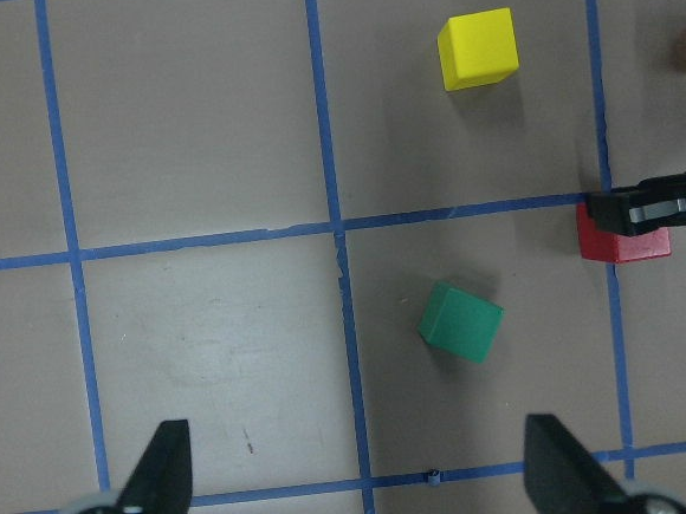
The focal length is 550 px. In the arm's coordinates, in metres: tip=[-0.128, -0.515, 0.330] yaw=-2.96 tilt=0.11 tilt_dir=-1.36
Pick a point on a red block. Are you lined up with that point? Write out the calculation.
Red block: at (606, 247)
Where the gripper would land: (329, 295)
Gap right in the image ≈ 0.226 m
Gap up in the image ≈ 0.039 m
Image right, in the arm's axes = (cos(yaw), sin(yaw)) = (cos(-2.96), sin(-2.96)) = (-0.984, -0.181)
Image up, in the arm's axes = (-sin(yaw), cos(yaw)) = (0.181, -0.984)
Move = gap right · image right + gap up · image up = 0.226 · (-0.984, -0.181) + 0.039 · (0.181, -0.984) = (-0.215, -0.079) m
New position = tip + move = (-0.128, -0.515) + (-0.215, -0.079) = (-0.343, -0.594) m
Distance to move = √((-0.215)² + (-0.079)²) = 0.229 m
Lined up (within 0.02 m)? 0.229 ≥ 0.02, so no
